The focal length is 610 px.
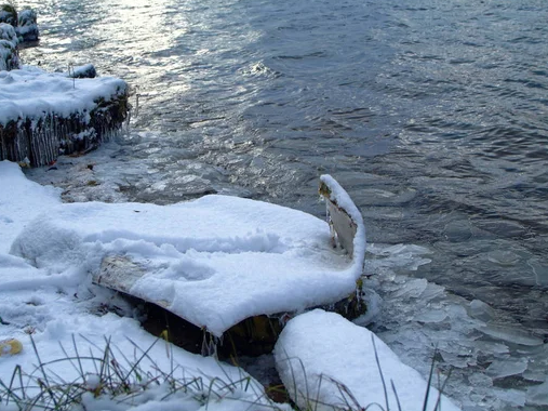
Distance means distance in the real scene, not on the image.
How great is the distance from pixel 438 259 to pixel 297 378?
2.52m

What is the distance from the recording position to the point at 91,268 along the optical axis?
3927 mm

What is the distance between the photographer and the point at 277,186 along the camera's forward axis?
271 inches

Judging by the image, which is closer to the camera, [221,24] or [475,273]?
[475,273]

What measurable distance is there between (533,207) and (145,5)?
15584 mm

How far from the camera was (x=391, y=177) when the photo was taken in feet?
22.9

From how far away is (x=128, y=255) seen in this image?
13.1 ft

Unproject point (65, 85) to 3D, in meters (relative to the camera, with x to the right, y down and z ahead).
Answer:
(-2.65, -1.52, 7.61)

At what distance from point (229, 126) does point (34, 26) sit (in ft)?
29.5

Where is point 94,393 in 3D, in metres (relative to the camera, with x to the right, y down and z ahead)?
(-0.68, 0.71, 2.27)

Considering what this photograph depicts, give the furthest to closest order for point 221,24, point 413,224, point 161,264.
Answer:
point 221,24
point 413,224
point 161,264

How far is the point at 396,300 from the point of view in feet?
15.0

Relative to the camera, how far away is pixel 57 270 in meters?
4.00

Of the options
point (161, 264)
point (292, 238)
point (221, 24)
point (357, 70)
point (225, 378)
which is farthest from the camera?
point (221, 24)

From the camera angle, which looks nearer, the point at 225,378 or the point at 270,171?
the point at 225,378

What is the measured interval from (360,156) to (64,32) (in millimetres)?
11068

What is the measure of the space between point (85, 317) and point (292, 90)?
7.44m

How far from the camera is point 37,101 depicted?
22.2ft

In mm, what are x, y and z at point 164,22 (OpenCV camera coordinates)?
(-2945, -4943, 16226)

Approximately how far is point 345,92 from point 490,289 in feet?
19.1

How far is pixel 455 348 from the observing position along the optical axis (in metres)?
4.05

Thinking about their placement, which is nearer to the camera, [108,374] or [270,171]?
[108,374]

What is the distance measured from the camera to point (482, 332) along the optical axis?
14.0ft
